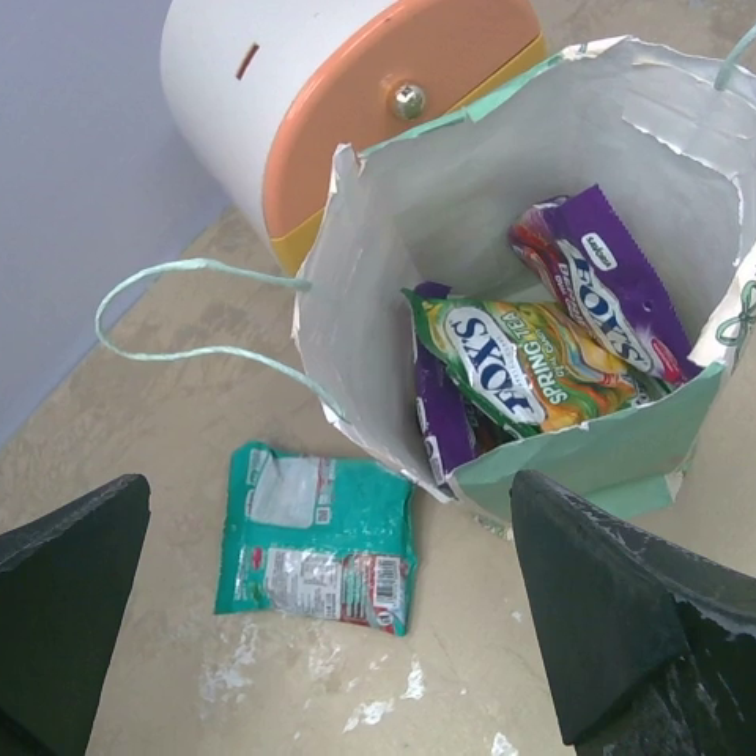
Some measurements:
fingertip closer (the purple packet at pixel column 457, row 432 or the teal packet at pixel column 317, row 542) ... the purple packet
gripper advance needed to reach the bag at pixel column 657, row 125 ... 0.207 metres
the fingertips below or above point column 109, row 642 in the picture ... above
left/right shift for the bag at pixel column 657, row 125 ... right by 0.152 metres
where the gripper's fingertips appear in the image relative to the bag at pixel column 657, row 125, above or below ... below
